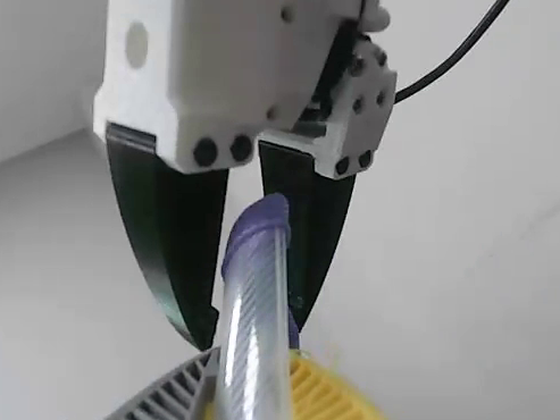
- the spot at pixel (1,209) camera range: 1.5 meters
- the spot at pixel (222,385) camera range: 0.1 meters
- the spot at pixel (81,157) camera range: 1.5 meters
- the spot at pixel (56,335) camera range: 1.4 meters
- the spot at pixel (28,179) camera range: 1.5 meters
